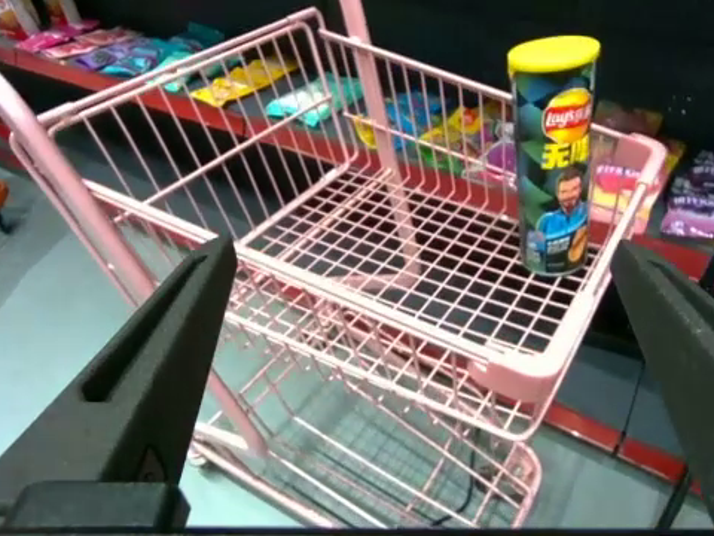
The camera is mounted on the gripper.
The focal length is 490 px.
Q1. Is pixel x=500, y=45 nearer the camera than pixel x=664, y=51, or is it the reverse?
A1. pixel x=664, y=51

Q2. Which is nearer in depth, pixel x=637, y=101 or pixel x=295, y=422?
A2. pixel x=637, y=101

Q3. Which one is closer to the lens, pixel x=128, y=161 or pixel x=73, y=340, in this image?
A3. pixel x=73, y=340

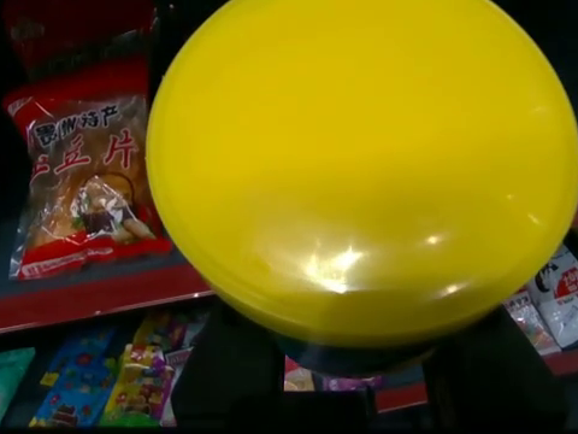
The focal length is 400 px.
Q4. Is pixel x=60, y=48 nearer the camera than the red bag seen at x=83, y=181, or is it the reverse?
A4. red bag seen at x=83, y=181

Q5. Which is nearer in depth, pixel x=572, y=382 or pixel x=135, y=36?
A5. pixel x=135, y=36

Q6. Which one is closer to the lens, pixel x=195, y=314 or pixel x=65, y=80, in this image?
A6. pixel x=65, y=80

